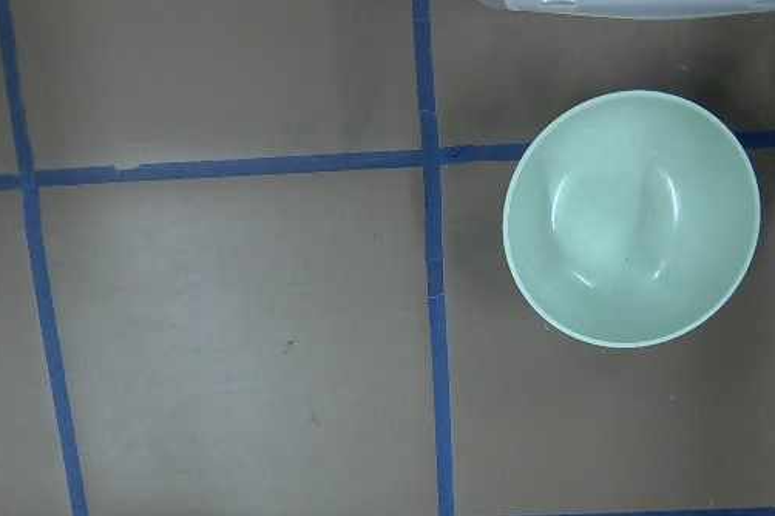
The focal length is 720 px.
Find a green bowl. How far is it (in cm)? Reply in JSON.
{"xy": [632, 207], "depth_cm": 42.6}
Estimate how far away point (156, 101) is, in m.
0.422
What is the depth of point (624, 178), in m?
0.422
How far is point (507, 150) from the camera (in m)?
0.426
